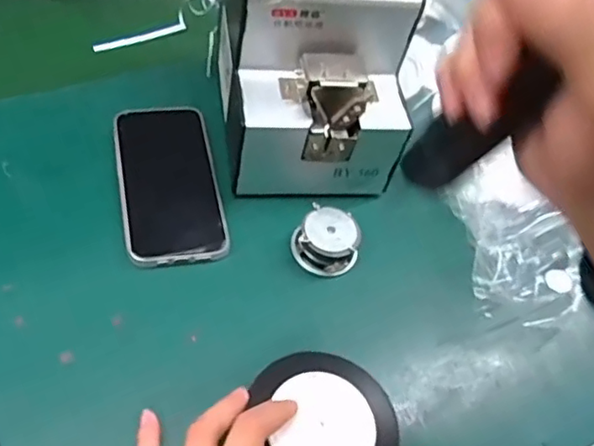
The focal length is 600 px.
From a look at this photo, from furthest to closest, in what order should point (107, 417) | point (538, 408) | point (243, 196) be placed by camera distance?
1. point (243, 196)
2. point (538, 408)
3. point (107, 417)

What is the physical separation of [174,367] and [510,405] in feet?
0.76

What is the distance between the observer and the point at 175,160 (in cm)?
47.1

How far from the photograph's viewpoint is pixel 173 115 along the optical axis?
1.638ft

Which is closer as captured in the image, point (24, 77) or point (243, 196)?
point (243, 196)

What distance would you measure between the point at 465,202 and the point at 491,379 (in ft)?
0.43

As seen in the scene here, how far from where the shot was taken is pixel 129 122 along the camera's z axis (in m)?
0.49

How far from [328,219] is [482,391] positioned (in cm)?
16.1

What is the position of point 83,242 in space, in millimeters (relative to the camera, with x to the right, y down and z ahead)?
(-154, 14, 425)

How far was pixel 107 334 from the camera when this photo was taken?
38.9 centimetres

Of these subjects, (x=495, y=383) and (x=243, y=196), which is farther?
(x=243, y=196)

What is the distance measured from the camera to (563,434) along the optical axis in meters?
0.41

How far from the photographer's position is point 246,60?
1.425 ft

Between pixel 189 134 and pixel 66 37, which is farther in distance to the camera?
pixel 66 37

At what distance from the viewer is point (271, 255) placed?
45.1 centimetres

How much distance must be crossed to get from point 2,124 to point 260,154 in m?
0.21

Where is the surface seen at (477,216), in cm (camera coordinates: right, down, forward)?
(13.4, -0.4, 45.5)

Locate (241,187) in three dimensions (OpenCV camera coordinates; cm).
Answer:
(-4.4, -2.7, 46.7)

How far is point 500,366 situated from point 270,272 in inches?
6.98

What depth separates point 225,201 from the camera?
0.46 metres

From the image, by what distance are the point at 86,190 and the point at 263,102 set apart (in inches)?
5.94

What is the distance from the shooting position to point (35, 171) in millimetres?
456

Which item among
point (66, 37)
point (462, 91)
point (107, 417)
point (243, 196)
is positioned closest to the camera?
point (462, 91)
